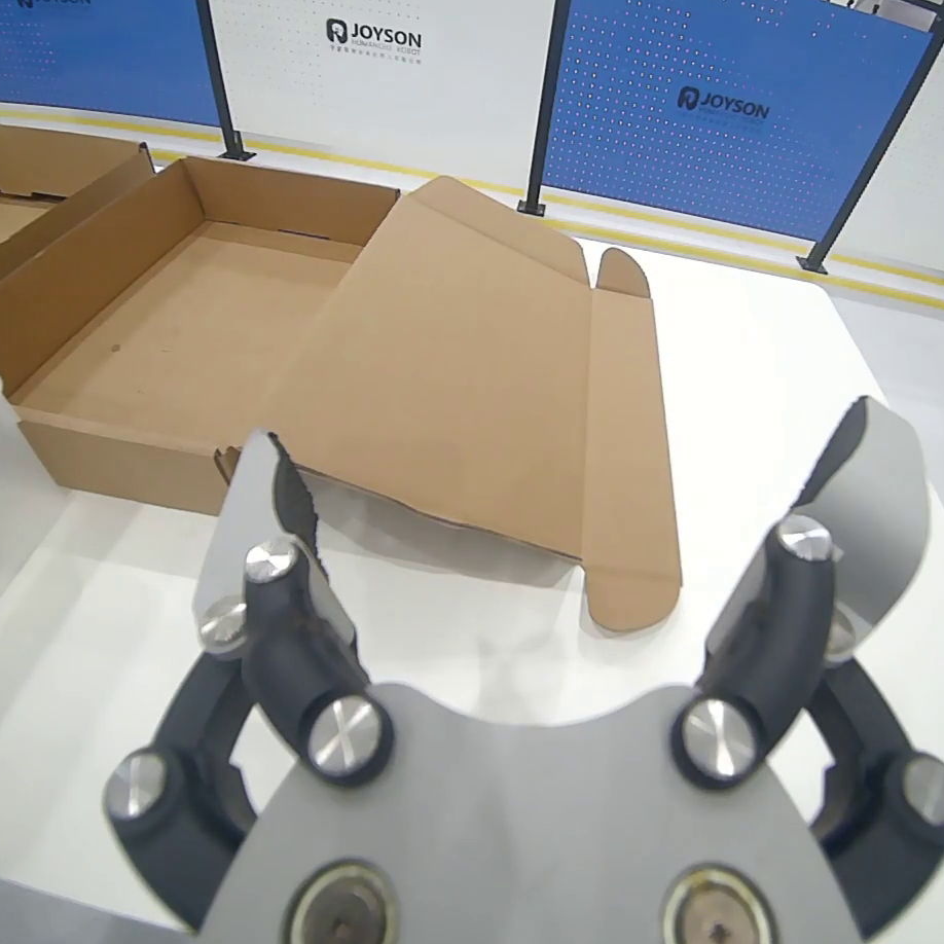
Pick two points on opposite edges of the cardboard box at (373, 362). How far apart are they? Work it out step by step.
Actual size ~ 48.2 cm
Endpoints: (20, 269), (666, 439)
Size in the image = sqrt((666 - 20)**2 + (439 - 269)**2) = 668 px
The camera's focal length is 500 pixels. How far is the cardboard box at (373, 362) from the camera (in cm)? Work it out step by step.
Depth = focal length * actual size / size in the image = 500 * 48.2 / 668 = 36.1 cm
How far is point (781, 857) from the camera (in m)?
0.048
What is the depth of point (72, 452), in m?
0.257
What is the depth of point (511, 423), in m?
0.325
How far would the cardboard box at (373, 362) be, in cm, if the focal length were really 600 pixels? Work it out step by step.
Depth = focal length * actual size / size in the image = 600 * 48.2 / 668 = 43.3 cm
